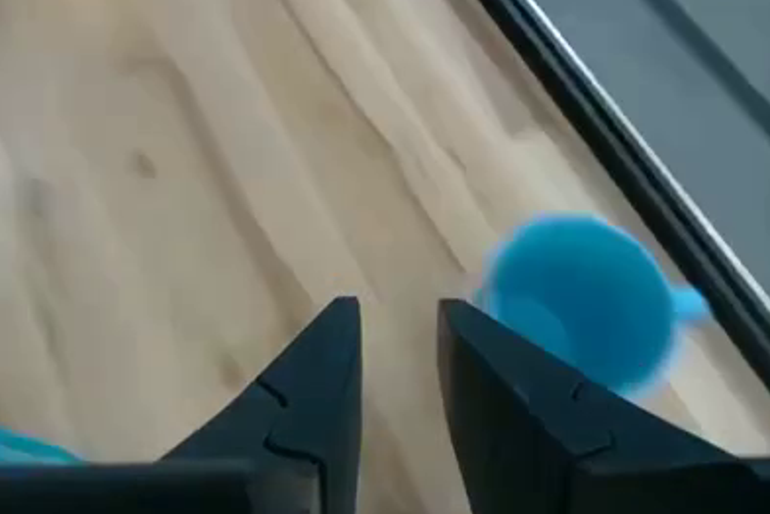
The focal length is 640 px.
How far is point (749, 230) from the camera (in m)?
1.46
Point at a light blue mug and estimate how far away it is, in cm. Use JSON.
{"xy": [577, 289], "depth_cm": 33.3}
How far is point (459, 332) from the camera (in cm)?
9.4
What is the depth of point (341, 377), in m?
0.07
